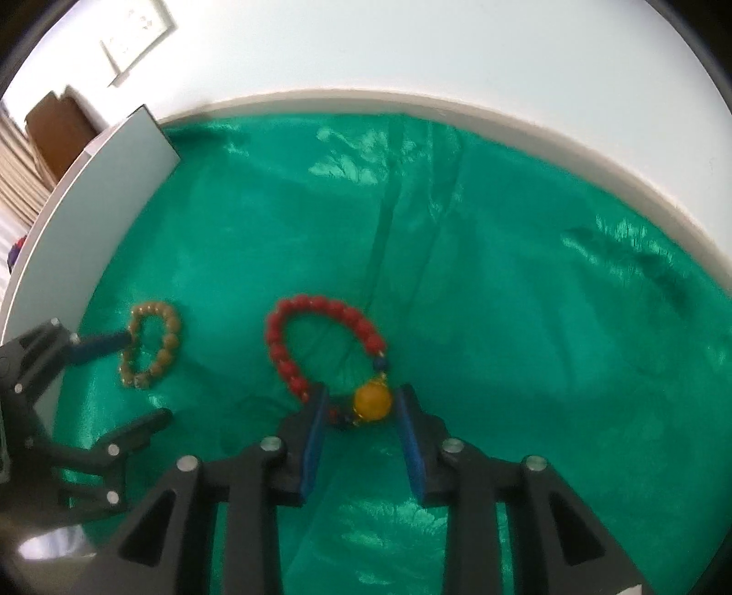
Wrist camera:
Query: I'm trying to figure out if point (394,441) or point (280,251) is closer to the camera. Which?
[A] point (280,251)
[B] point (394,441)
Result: [B]
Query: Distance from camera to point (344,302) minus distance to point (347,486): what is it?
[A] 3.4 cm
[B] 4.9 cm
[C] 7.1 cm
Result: [A]
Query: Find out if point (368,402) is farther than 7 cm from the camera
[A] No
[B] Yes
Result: [B]
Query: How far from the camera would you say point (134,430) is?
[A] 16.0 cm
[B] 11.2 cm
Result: [B]
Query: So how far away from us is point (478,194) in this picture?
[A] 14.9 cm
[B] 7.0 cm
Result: [A]
